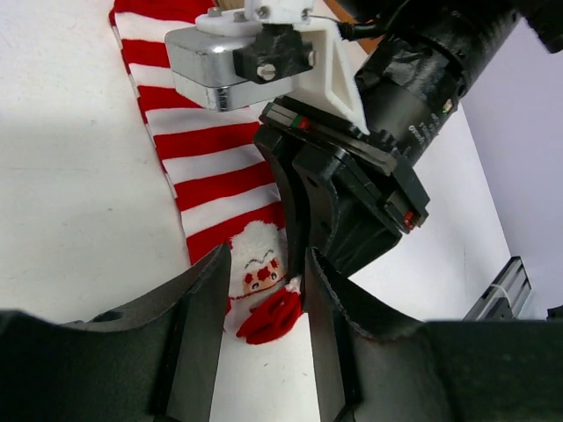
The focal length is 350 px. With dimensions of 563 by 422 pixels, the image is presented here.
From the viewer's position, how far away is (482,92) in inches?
26.27

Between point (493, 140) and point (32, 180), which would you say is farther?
point (493, 140)

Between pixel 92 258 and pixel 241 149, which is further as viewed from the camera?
pixel 241 149

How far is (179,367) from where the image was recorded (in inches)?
2.98

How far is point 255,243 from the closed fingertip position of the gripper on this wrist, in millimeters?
75

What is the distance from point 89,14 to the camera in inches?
7.66

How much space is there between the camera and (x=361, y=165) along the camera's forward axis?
156 mm

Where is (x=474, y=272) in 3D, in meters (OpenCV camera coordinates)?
(0.290, 0.088, 0.509)

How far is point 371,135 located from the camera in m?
0.150

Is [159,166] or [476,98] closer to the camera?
[159,166]

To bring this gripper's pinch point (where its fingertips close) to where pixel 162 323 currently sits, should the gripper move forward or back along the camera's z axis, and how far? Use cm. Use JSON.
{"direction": "back", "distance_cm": 8.1}

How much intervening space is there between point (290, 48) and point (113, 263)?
0.133m

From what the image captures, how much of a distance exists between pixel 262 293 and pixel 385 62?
151mm

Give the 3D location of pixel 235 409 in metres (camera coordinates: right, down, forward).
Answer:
(-0.026, 0.115, 0.200)

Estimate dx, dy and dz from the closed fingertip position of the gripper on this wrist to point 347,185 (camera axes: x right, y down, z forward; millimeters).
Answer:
(36, -30, 6)

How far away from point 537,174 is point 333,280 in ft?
2.326

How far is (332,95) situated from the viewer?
0.448 feet

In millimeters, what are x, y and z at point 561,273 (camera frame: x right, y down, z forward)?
(533, 115, 644)

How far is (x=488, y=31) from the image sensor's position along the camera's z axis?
6.58 inches

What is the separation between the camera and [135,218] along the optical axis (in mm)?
187

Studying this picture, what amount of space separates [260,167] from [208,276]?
0.487ft

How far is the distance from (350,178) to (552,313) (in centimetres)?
44.0

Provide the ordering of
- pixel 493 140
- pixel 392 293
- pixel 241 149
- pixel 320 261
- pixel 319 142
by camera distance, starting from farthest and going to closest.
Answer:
pixel 493 140, pixel 392 293, pixel 241 149, pixel 319 142, pixel 320 261

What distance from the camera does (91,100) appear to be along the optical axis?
184mm

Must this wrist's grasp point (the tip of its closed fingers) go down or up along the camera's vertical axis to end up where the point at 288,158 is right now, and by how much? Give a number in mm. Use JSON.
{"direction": "up", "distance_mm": 46}

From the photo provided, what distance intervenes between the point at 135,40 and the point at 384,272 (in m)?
0.286

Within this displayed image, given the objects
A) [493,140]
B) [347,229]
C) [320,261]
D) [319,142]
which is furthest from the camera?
[493,140]
